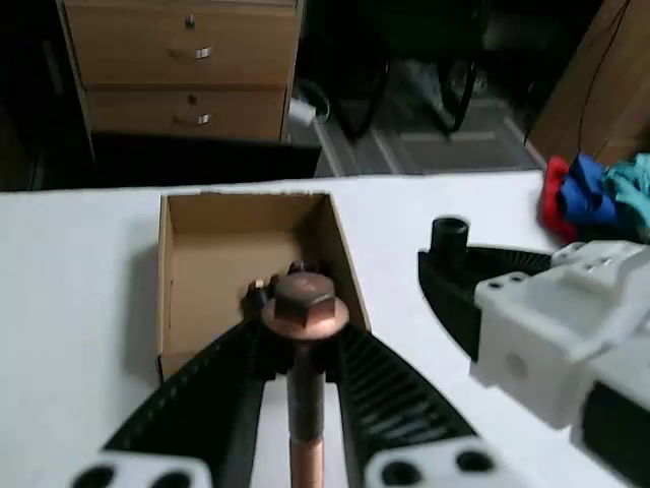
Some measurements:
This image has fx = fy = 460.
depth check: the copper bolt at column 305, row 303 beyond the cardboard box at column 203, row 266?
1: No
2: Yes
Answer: 1
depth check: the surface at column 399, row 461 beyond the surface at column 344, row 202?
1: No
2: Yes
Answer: 1
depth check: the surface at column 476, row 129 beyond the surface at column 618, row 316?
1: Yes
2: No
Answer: 1
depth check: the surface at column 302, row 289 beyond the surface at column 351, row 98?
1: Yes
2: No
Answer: 2
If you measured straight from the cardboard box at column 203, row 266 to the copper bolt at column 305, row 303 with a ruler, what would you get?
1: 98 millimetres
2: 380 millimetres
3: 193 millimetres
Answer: 2
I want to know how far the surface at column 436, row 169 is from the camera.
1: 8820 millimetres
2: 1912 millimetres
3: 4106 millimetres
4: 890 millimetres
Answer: 2
